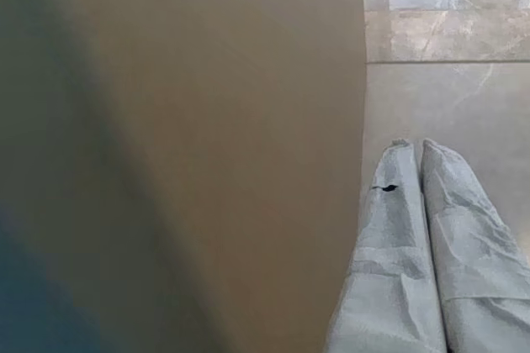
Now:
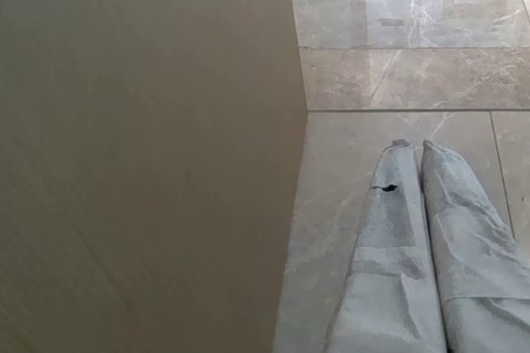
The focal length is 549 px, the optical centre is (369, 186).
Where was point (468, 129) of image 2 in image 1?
[514, 77]
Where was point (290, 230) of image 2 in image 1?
[362, 160]
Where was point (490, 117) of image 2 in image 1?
out of view
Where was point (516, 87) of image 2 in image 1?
out of view
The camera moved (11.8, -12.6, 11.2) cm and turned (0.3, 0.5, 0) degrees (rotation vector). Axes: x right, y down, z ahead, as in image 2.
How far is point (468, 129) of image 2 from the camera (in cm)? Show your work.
Same point in image 1: (514, 77)
Lens distortion: small
Without the rotation = (514, 77) rotated by (-0.3, -0.5, 0) degrees = (509, 80)
Parallax in y = 80 - 129 = -49 px
Pixels from centre = 80 - 186 = -106 px
Depth = (focal length * move down - pixels from centre * move ahead) / parallax = (549 * (-12.6) - (-106) * 11.2) / (-49) = (-6917.4 - (-1187.2)) / (-49) = -5730.2 / (-49) = 116.9 cm
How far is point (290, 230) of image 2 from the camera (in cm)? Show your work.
Same point in image 1: (362, 160)
Lens distortion: small
Without the rotation = (362, 160) rotated by (-0.3, -0.5, 0) degrees = (357, 163)
Parallax in x = 357 - 290 = 67 px
Pixels from centre = 357 - 369 = -12 px
Depth = (focal length * move right - pixels from centre * move ahead) / parallax = (549 * 11.8 - (-12) * 11.2) / 67 = (6478.2 - (-134.4)) / 67 = 6612.6 / 67 = 98.7 cm
